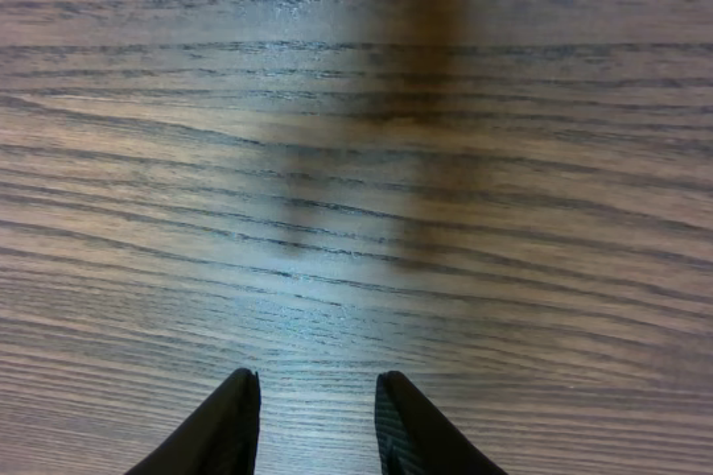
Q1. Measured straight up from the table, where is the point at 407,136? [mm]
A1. ~0 millimeters

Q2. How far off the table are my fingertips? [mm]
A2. ~30 millimeters

